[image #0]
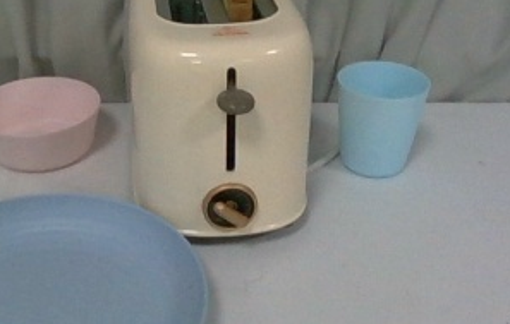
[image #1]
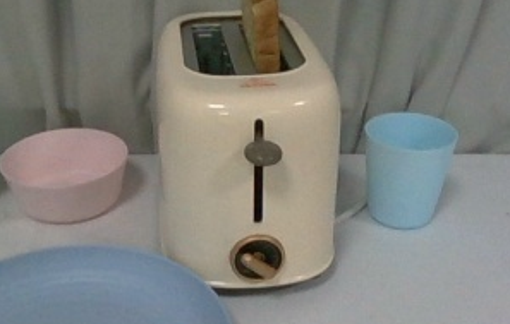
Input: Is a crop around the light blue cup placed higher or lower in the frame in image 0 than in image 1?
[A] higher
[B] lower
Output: A
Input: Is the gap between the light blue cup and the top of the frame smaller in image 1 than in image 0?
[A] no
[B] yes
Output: A
